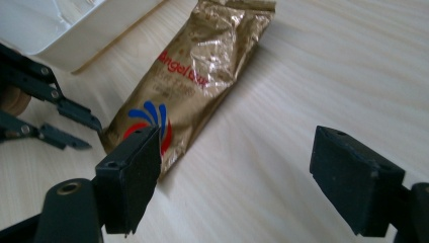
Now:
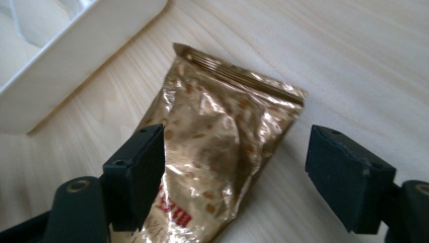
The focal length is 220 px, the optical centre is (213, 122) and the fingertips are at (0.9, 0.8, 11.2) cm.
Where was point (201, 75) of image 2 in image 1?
[217, 7]
